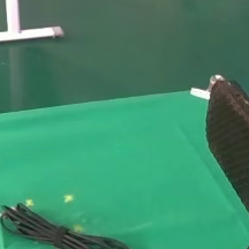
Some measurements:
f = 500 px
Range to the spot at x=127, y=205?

73.6 centimetres

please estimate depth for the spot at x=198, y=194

77.0 centimetres

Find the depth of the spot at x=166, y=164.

81.1 centimetres

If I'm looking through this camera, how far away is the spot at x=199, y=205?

75.6 centimetres

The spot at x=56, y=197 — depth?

72.8 centimetres

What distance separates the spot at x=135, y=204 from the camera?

74.1 centimetres

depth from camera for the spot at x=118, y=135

84.6 centimetres

